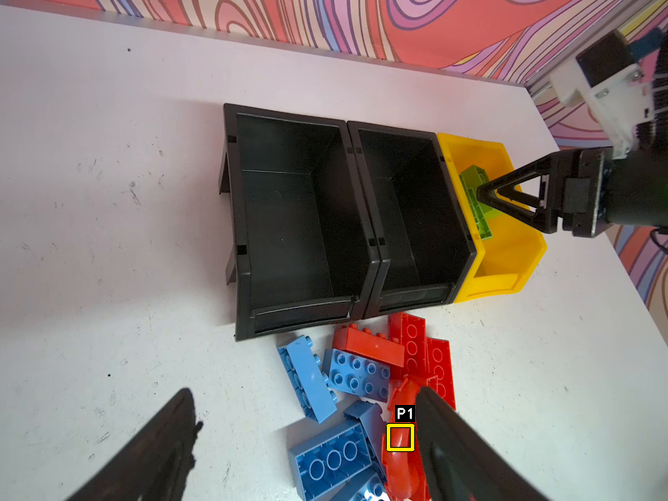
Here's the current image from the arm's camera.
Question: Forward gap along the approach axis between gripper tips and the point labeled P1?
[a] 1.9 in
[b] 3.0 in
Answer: [b]

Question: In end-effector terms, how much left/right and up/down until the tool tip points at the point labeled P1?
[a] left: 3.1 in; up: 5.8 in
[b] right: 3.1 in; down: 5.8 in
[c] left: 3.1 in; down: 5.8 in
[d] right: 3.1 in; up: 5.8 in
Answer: [b]

